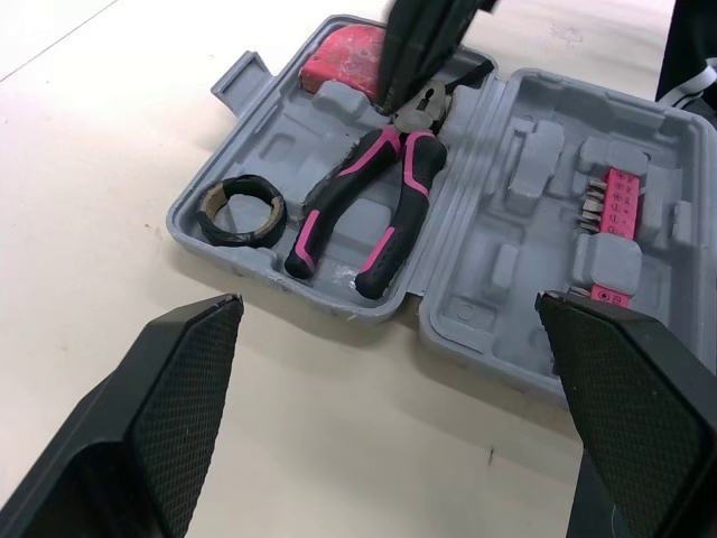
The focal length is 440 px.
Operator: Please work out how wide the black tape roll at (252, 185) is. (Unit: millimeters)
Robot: 45 mm.
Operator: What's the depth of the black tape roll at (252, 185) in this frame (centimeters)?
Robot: 23.2 cm.
